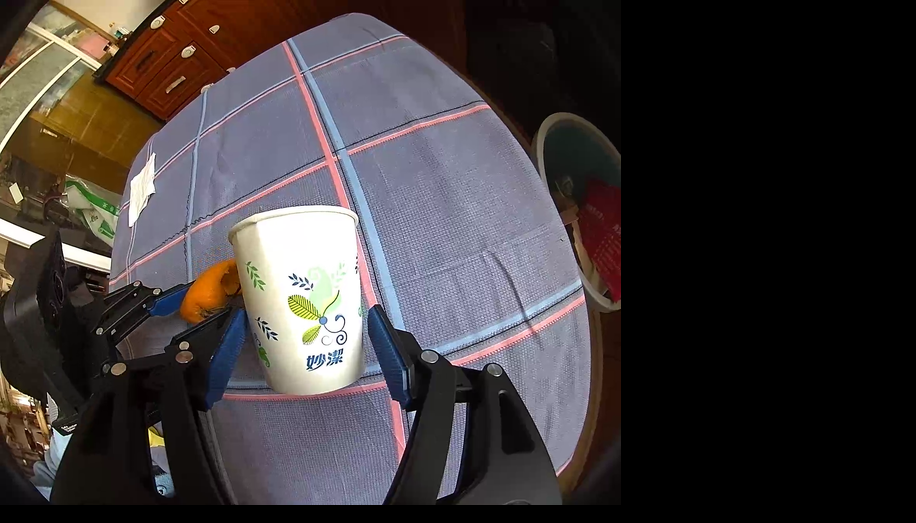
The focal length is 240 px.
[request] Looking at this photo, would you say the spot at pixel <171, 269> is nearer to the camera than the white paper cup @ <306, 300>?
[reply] no
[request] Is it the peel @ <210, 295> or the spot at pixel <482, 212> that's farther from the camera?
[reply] peel @ <210, 295>
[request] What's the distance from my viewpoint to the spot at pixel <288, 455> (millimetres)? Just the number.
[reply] 129
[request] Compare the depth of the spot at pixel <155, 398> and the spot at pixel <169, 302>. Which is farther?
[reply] spot at pixel <169, 302>
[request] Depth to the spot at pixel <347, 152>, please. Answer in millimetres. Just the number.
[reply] 173
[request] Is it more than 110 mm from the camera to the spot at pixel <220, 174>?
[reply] yes
